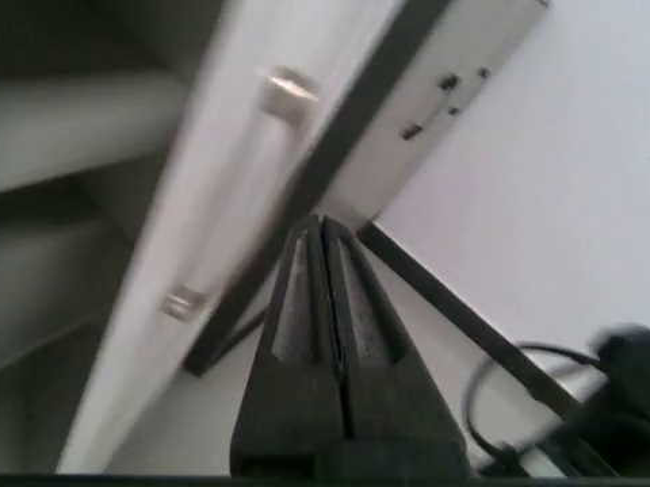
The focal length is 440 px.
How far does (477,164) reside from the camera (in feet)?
3.586

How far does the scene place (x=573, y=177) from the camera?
116.9 cm

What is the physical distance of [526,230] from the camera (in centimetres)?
108.9

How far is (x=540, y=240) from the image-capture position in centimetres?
107.6

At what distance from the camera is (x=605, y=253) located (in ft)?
3.342

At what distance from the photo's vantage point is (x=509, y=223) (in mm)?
1102
